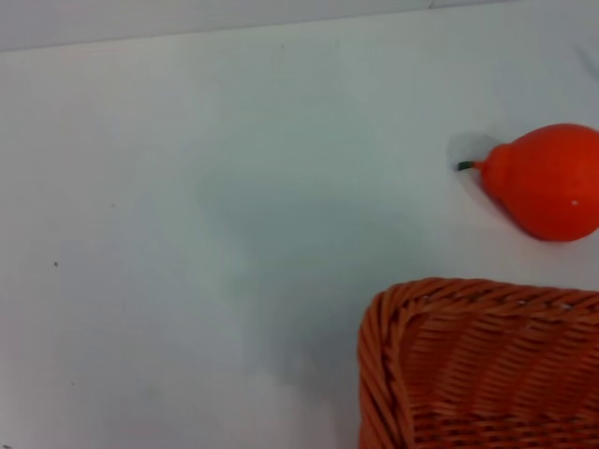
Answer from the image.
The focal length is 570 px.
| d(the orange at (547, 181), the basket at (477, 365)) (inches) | 6 |
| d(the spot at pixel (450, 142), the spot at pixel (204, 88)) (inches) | 7 |
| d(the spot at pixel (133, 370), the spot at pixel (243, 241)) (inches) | 4 |
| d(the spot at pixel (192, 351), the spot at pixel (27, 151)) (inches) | 6 |
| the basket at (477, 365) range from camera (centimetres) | 27 |
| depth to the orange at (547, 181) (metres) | 0.37 |
